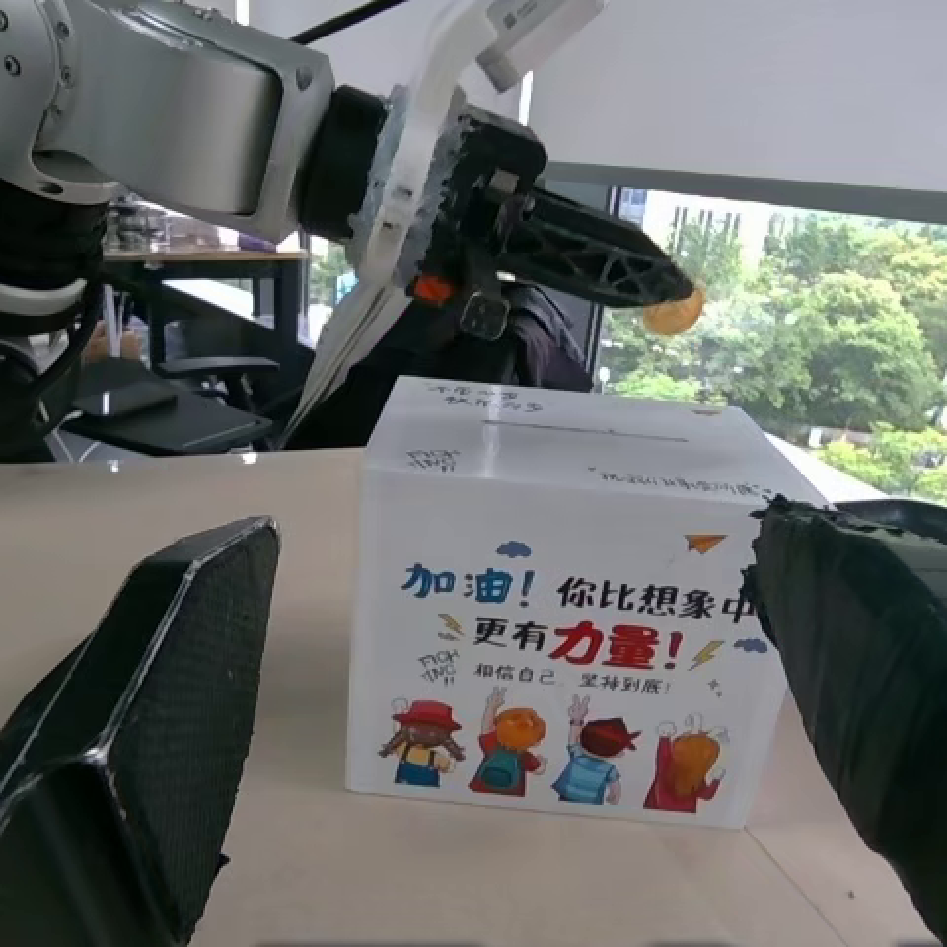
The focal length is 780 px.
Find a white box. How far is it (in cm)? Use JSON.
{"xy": [563, 602], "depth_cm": 27.2}
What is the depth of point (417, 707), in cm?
29.0
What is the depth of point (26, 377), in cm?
31.1
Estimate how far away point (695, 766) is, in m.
0.284
